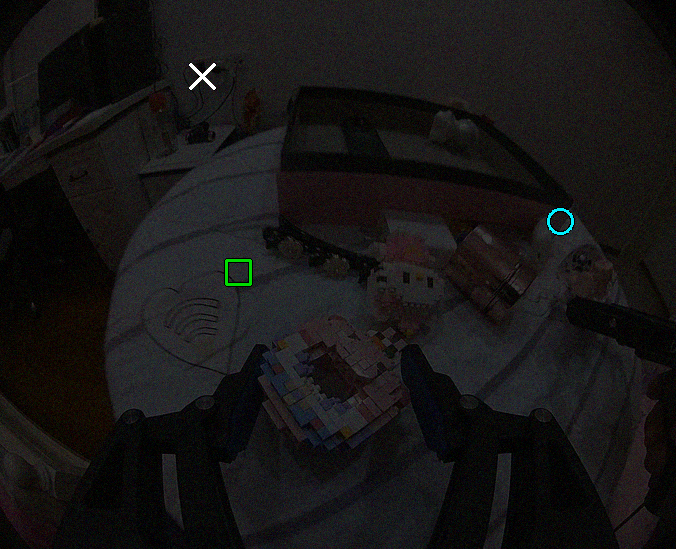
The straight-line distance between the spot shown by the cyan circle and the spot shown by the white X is 1258 millimeters.
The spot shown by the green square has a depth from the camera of 158 millimeters.
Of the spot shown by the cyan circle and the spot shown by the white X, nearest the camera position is the spot shown by the cyan circle.
